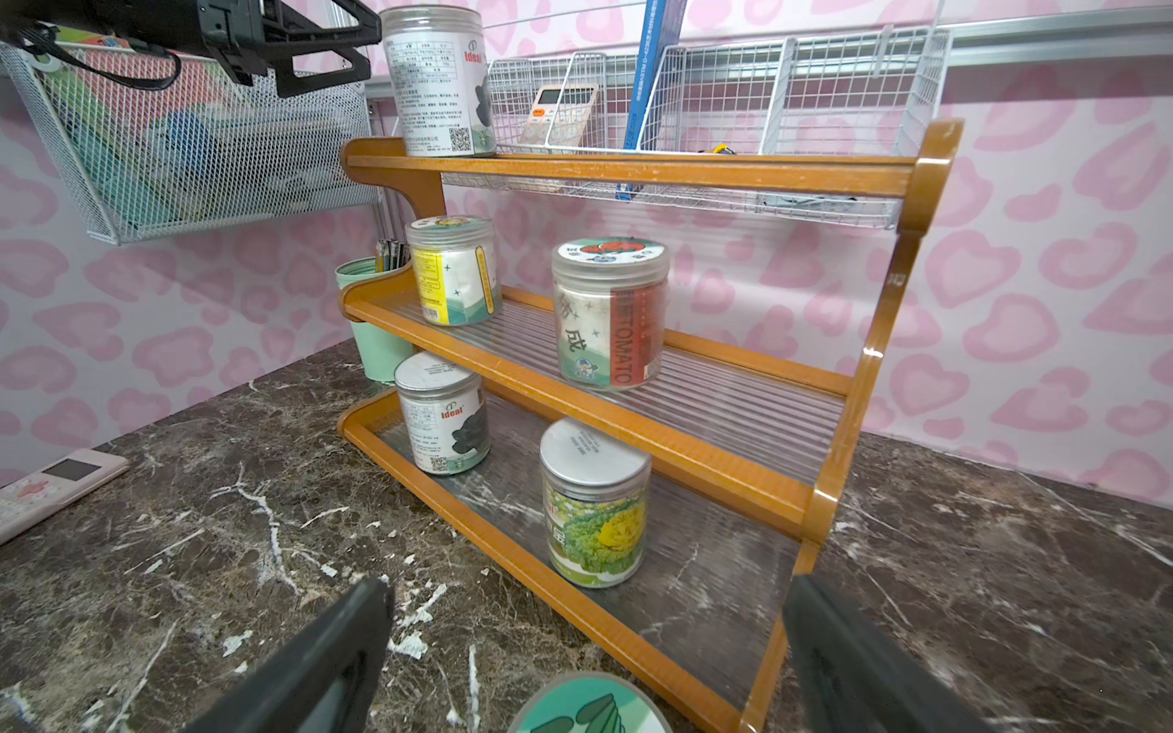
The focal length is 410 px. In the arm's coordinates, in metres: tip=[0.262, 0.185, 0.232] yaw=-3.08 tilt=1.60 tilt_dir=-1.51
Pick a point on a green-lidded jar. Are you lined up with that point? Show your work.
Green-lidded jar: at (454, 253)
Going straight down, the gripper lands: below the picture
Error right in the picture: about -0.123 m
Error up in the picture: about 0.319 m
Picture right, in the arm's axes = (cos(yaw), sin(yaw)) = (cos(-3.08), sin(-3.08)) = (-0.998, -0.062)
Picture up, in the arm's axes = (-sin(yaw), cos(yaw)) = (0.062, -0.998)
Move = error right * picture right + error up * picture up = -0.123 * (-0.998, -0.062) + 0.319 * (0.062, -0.998) = (0.143, -0.311) m
New position = tip + move = (0.262, 0.185) + (0.143, -0.311) = (0.405, -0.126) m
Length of the move = sqrt(0.143^2 + (-0.311)^2) = 0.342 m
Lined up (within 0.02 m)? 0.342 >= 0.02, so no
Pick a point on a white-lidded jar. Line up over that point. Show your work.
White-lidded jar: at (442, 390)
Going straight down, the gripper lands: below the picture
Error right in the picture: about -0.141 m
Error up in the picture: about 0.280 m
Picture right, in the arm's axes = (cos(yaw), sin(yaw)) = (cos(-3.08), sin(-3.08)) = (-0.998, -0.062)
Picture up, in the arm's axes = (-sin(yaw), cos(yaw)) = (0.062, -0.998)
Move = error right * picture right + error up * picture up = -0.141 * (-0.998, -0.062) + 0.280 * (0.062, -0.998) = (0.158, -0.271) m
New position = tip + move = (0.262, 0.185) + (0.158, -0.271) = (0.420, -0.086) m
Length of the move = sqrt(0.158^2 + (-0.271)^2) = 0.314 m
Lined up before the move (within 0.02 m)? 0.314 >= 0.02, so no
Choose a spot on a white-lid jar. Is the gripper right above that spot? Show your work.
White-lid jar: at (608, 273)
Going straight down, the gripper lands: below the picture
Error right in the picture: about 0.014 m
Error up in the picture: about 0.196 m
Picture right, in the arm's axes = (cos(yaw), sin(yaw)) = (cos(-3.08), sin(-3.08)) = (-0.998, -0.062)
Picture up, in the arm's axes = (-sin(yaw), cos(yaw)) = (0.062, -0.998)
Move = error right * picture right + error up * picture up = 0.014 * (-0.998, -0.062) + 0.196 * (0.062, -0.998) = (-0.002, -0.196) m
New position = tip + move = (0.262, 0.185) + (-0.002, -0.196) = (0.260, -0.011) m
Length of the move = sqrt((-0.002)^2 + (-0.196)^2) = 0.196 m
Lined up (within 0.02 m)? 0.196 >= 0.02, so no
